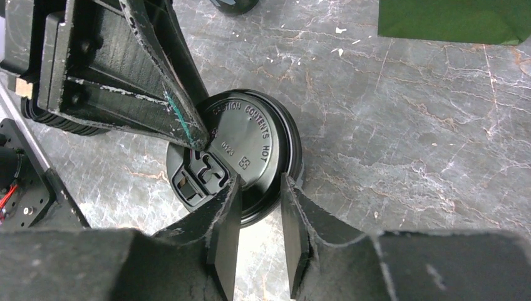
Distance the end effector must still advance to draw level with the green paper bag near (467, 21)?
12.9 centimetres
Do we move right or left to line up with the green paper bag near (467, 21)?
right
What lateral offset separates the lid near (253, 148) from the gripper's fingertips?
0.5 centimetres left
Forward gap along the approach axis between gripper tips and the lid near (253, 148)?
2.0 centimetres
